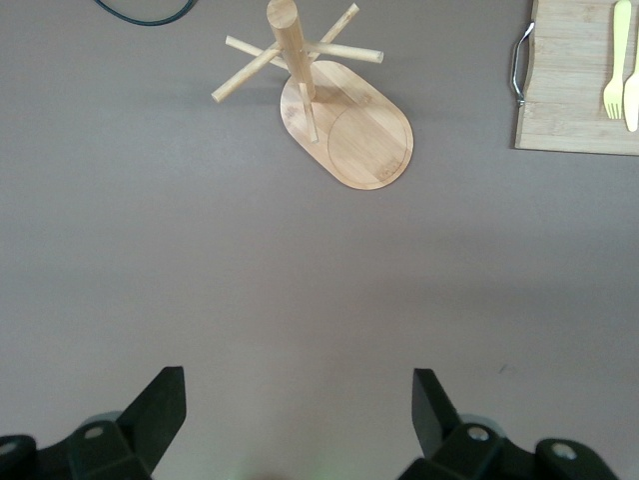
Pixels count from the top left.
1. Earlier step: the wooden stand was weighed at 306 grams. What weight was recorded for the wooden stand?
306 grams
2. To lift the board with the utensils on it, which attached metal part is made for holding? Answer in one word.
Handle
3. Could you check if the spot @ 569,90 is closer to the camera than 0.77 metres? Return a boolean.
True
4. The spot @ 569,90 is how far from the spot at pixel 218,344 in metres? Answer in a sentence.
Measured point to point, the spot at pixel 218,344 and the spot @ 569,90 are 0.67 metres apart.
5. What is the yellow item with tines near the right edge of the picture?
A yellow fork
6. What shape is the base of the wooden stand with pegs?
It is a long oval with rounded ends.
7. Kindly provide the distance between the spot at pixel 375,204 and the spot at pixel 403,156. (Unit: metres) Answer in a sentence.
Measured in 3D, the distance from the spot at pixel 375,204 to the spot at pixel 403,156 is 0.08 metres.
